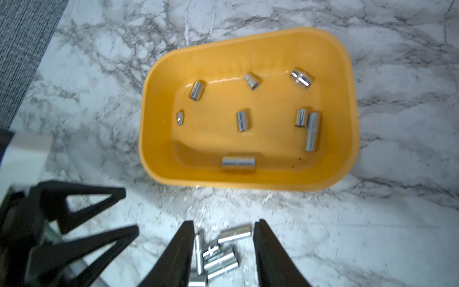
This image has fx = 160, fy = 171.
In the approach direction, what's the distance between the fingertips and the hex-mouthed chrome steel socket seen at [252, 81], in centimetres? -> Approximately 18.5 centimetres.
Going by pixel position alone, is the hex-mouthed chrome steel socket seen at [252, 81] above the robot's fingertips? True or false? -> True.
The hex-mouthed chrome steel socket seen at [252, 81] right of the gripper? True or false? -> True.
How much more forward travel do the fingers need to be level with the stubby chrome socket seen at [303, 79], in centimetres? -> Approximately 16.4 centimetres.
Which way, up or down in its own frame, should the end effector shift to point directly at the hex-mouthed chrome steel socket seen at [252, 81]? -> Up.
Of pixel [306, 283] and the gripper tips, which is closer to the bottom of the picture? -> Pixel [306, 283].
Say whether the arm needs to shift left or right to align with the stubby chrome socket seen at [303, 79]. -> Right.
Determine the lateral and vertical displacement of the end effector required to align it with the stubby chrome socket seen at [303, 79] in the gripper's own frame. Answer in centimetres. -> Right by 10.4 centimetres; up by 6.0 centimetres.
